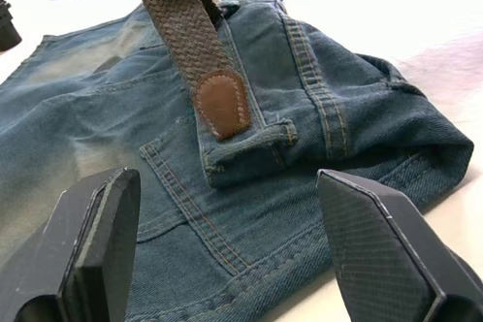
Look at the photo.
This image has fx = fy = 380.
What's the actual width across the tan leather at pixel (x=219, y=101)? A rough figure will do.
30 millimetres
